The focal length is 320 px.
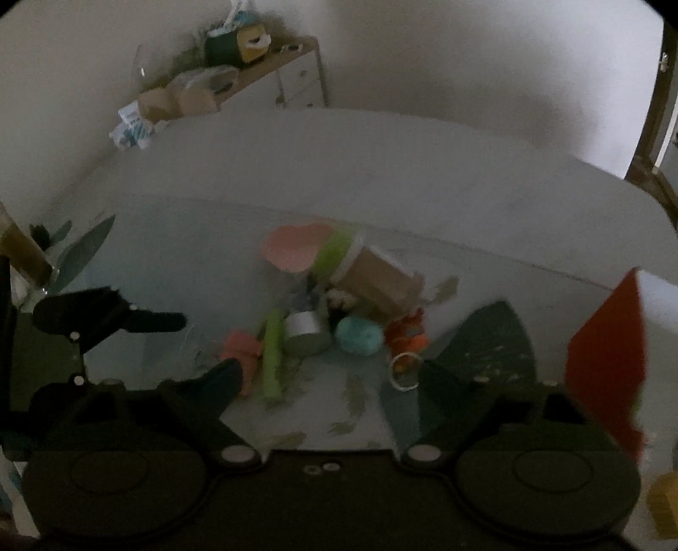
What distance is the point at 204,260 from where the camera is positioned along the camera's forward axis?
34.2 cm

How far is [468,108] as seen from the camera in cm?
94.0

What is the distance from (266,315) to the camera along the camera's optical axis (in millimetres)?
287

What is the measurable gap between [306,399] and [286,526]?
8.18 inches

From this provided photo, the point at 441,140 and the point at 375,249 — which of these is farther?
the point at 441,140

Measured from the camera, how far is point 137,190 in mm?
477

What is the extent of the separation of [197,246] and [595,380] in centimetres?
42.0

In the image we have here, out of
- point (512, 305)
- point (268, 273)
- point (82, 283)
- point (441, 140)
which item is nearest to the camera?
point (512, 305)

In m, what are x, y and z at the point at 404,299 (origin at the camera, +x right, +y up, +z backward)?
(0.054, -0.007, -0.237)

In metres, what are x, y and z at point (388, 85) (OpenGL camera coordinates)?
(0.205, 0.766, -0.991)

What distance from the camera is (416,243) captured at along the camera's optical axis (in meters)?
0.315

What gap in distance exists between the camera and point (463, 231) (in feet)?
1.042

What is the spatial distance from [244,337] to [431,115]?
44.59 inches

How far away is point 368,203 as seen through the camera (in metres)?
0.361

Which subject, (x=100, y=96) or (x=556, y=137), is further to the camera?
(x=556, y=137)

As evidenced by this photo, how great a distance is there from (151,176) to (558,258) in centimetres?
65.5

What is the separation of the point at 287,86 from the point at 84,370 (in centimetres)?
100.3

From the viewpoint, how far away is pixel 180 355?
0.273 metres

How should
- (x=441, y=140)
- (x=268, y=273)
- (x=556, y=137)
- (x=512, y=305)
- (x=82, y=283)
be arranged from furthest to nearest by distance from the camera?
(x=556, y=137), (x=441, y=140), (x=82, y=283), (x=268, y=273), (x=512, y=305)

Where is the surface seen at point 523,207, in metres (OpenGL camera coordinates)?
(0.236, 0.103, -0.331)

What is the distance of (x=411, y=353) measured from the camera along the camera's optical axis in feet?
0.772

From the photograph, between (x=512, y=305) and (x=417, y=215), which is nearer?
(x=512, y=305)

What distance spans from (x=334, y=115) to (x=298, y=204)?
262 millimetres
